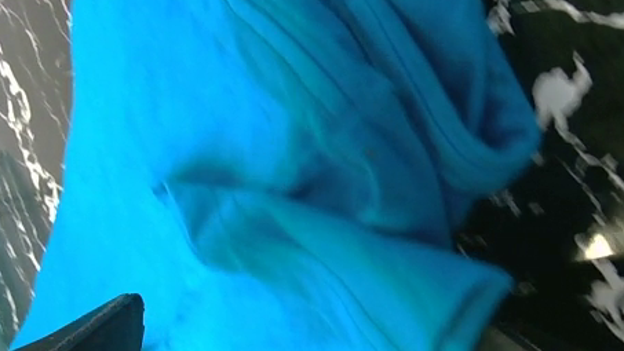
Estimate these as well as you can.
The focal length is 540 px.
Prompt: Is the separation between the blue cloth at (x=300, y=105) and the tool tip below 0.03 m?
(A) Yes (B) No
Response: (B)

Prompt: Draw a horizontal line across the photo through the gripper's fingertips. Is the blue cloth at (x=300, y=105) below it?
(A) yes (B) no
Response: (B)

